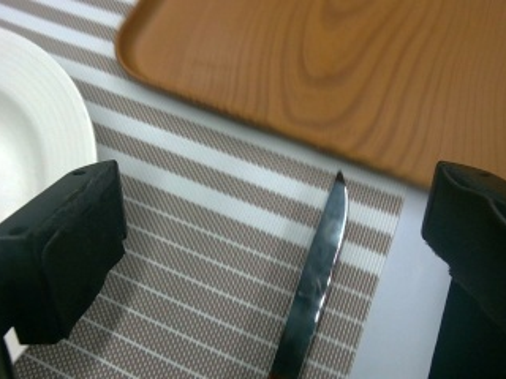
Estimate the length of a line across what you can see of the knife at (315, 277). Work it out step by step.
Actual size ≈ 1.4 cm
Edge pixels: (301, 273), (329, 282)
Apparent size = √((329 − 301)² + (282 − 273)²) = 29 px
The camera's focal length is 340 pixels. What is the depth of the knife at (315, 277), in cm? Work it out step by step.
Distance from the camera = focal length × actual size ÷ apparent size = 340 × 1.4 ÷ 29 = 16.4 cm
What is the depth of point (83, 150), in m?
0.160
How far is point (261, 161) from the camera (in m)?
0.191
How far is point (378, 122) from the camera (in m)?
0.195
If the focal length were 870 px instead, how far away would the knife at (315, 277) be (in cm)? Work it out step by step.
Distance from the camera = focal length × actual size ÷ apparent size = 870 × 1.4 ÷ 29 = 42.0 cm
